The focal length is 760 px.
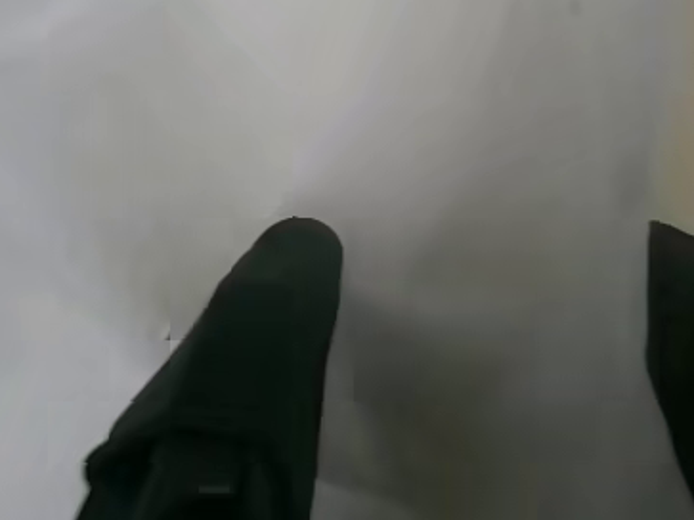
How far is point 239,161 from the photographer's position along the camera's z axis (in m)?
0.10

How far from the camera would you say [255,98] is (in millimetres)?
105

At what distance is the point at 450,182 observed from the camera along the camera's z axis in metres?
0.10

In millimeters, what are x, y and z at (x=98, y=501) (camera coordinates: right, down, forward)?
(-21, 21, 69)

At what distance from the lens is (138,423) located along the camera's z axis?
7.1 centimetres

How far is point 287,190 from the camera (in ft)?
0.34

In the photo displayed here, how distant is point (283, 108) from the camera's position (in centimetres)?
10.5

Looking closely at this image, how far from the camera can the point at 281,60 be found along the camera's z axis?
0.11 metres

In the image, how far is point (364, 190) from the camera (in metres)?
0.10

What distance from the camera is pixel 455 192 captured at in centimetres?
9.7
